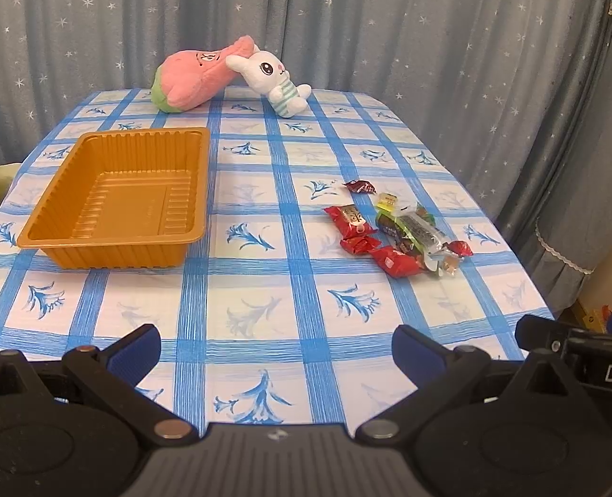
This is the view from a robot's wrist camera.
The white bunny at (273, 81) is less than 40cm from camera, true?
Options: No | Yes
No
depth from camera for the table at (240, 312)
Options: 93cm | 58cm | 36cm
36cm
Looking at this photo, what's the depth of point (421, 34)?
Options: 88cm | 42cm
88cm
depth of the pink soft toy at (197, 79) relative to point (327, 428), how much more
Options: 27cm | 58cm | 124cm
58cm
